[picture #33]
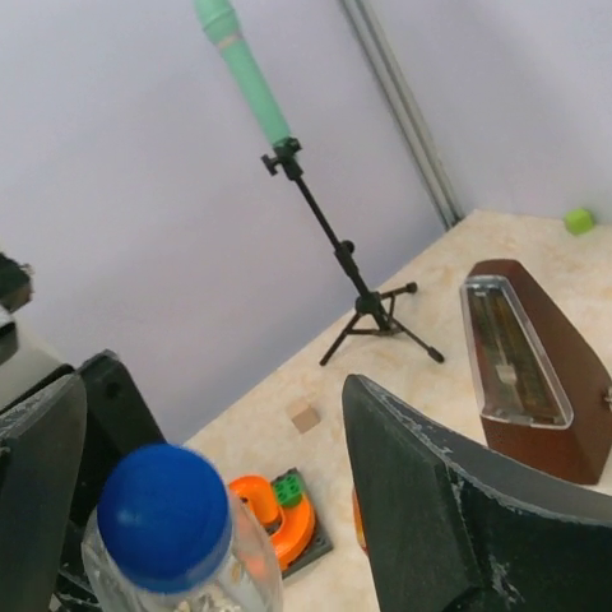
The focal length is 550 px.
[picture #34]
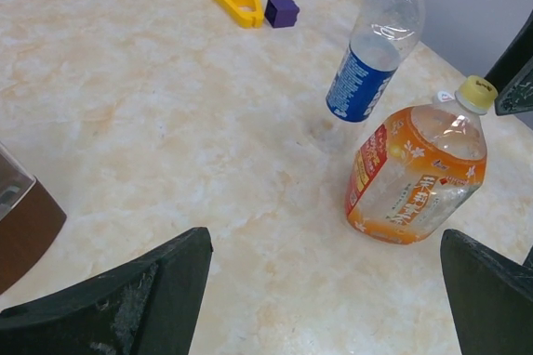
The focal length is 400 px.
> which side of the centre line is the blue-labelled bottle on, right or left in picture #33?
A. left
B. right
A
